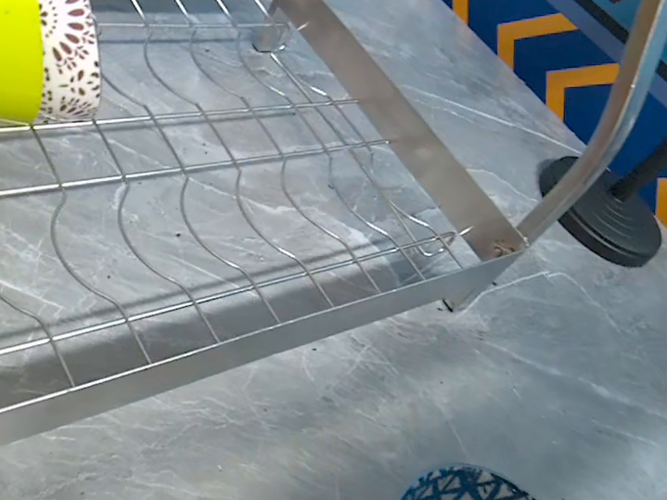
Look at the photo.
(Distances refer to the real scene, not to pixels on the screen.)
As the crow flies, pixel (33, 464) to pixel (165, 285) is 12.7 centimeters.
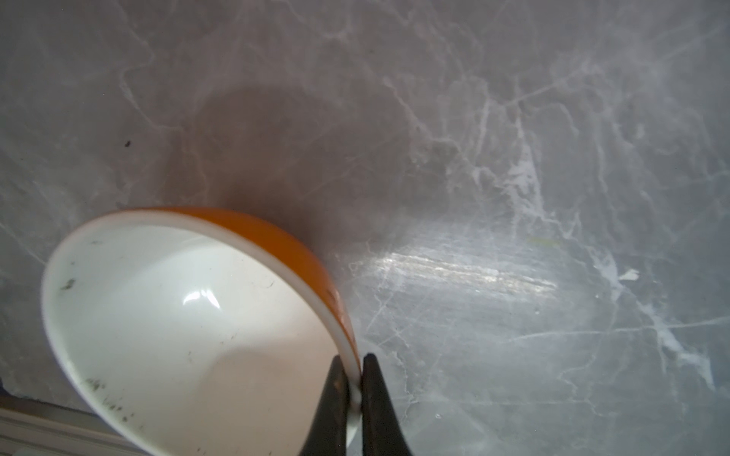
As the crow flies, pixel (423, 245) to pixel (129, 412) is 14.6 centimeters.
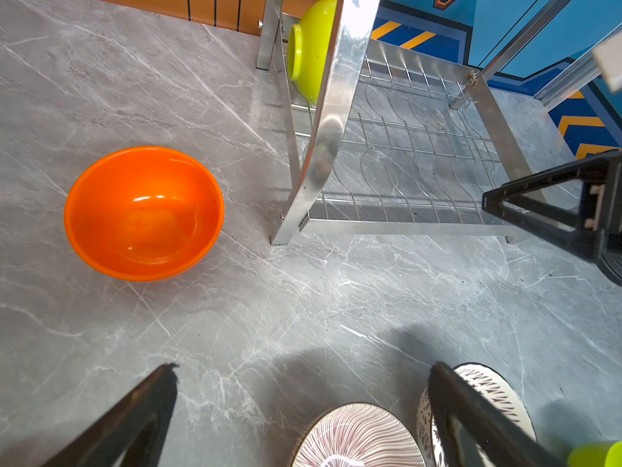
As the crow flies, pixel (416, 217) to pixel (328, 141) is 24.8 centimeters.
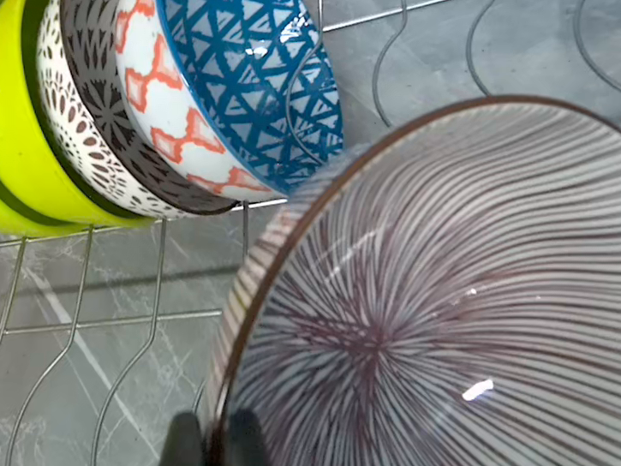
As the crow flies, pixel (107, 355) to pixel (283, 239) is 21.4 centimeters.
